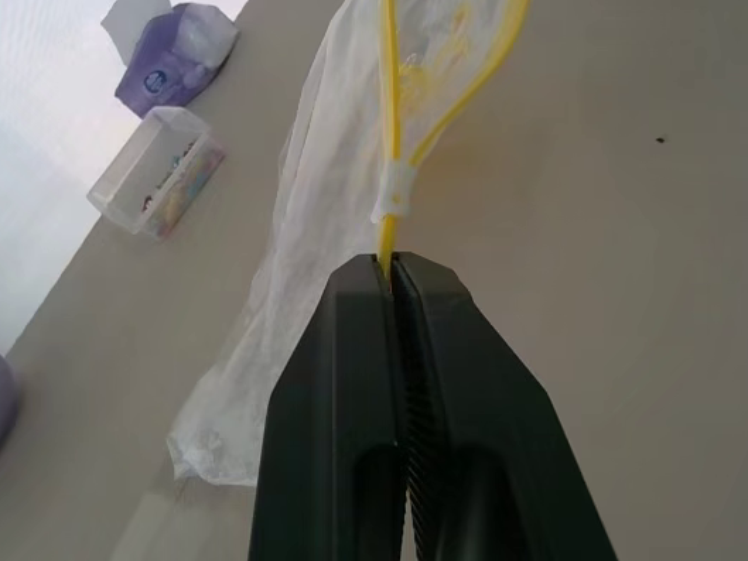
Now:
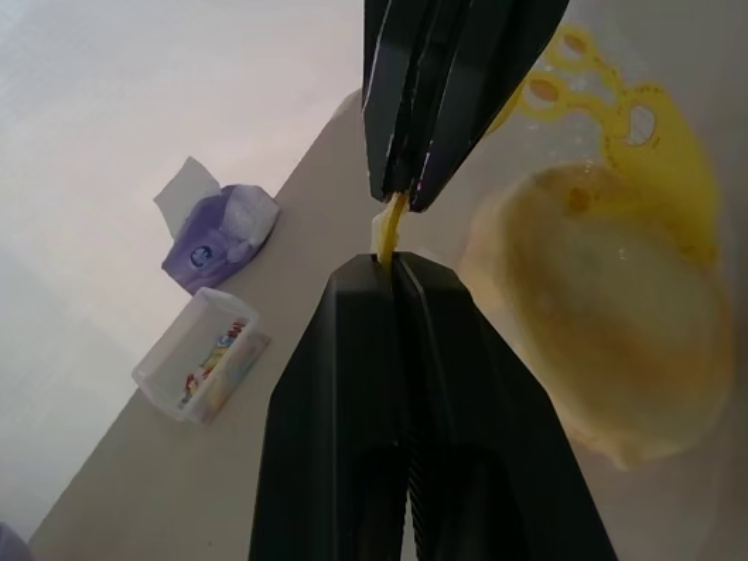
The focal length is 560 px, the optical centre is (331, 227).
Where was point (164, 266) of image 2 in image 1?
[117, 94]
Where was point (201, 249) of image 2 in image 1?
[155, 74]
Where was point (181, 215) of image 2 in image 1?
[132, 38]
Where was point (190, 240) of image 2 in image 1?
[142, 65]
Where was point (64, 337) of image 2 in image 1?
[21, 174]
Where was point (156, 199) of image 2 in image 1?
[103, 23]
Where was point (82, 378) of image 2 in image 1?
[46, 215]
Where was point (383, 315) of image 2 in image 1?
on the gripper
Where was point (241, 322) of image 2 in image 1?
[196, 142]
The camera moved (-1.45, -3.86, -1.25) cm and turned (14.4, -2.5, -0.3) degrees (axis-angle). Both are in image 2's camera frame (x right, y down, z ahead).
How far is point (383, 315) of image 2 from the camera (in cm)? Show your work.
Same point in image 1: it moves with the camera, so can't triangulate
Depth ≈ 7.3 cm
